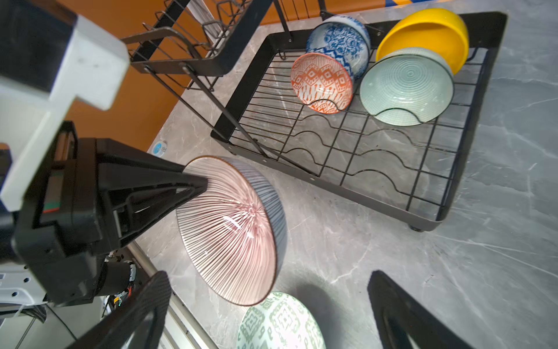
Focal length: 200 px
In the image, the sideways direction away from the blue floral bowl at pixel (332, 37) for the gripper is left.
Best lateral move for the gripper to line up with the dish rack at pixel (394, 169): right.
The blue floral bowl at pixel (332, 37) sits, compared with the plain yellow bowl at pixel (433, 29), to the left in the photo.
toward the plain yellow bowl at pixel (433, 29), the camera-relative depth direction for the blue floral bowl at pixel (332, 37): closer
